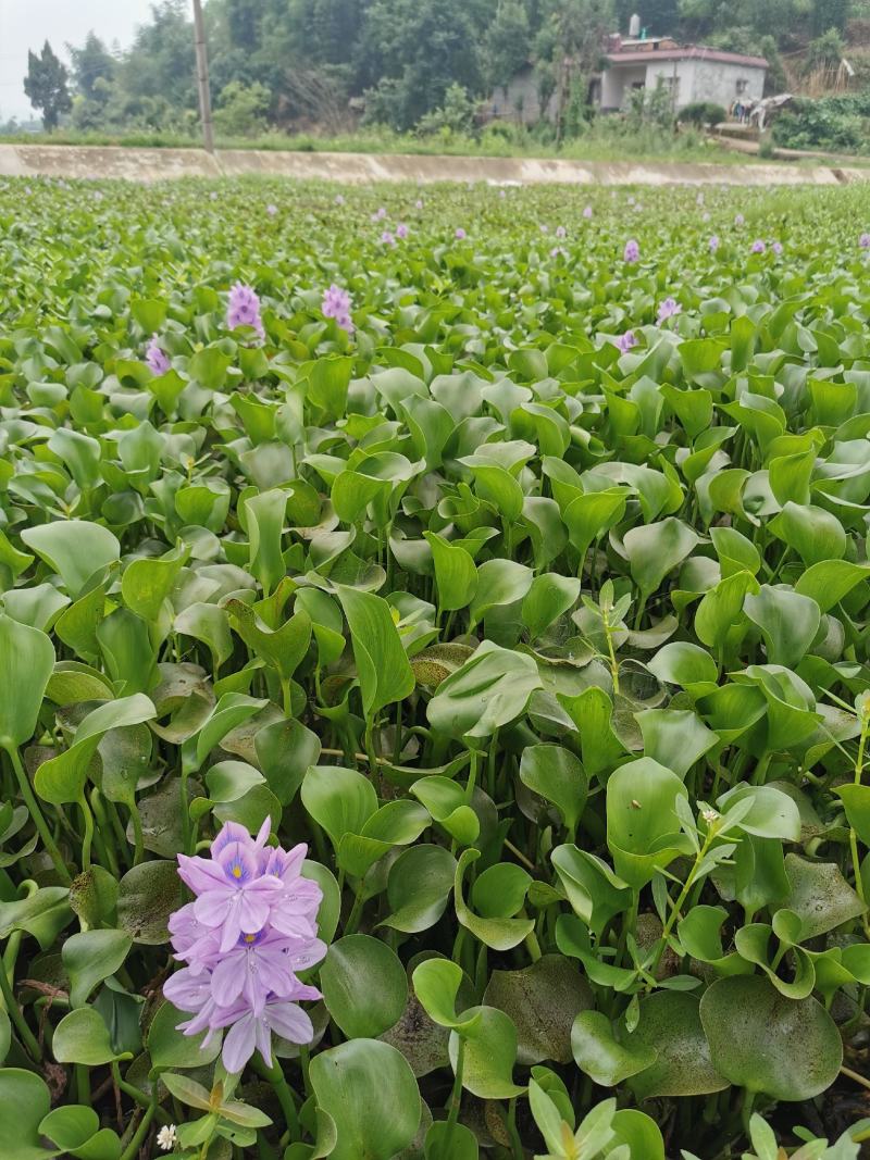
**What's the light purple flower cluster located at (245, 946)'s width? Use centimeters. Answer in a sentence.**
The light purple flower cluster located at (245, 946) is approximately 8.7 cm in width.

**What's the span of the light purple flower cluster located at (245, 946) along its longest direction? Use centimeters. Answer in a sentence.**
The true length of the light purple flower cluster located at (245, 946), not its pixel size, is 13.9 cm.

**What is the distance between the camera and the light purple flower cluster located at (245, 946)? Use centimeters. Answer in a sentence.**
The light purple flower cluster located at (245, 946) appears at a camera distance of 77.4 cm.

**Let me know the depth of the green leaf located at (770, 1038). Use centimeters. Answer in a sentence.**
The camera sees the green leaf located at (770, 1038) at a depth of 78.0 cm.

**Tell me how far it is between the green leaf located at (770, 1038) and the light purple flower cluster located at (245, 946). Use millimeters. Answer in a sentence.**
The distance from the green leaf located at (770, 1038) to the light purple flower cluster located at (245, 946) is 311 mm.

